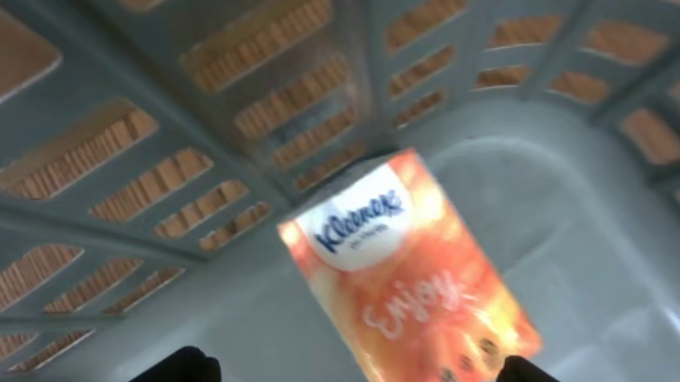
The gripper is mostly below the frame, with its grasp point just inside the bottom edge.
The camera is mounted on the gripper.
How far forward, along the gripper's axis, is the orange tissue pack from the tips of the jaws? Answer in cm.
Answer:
3.2 cm
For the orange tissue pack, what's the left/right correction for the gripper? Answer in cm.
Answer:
Right: 1.8 cm
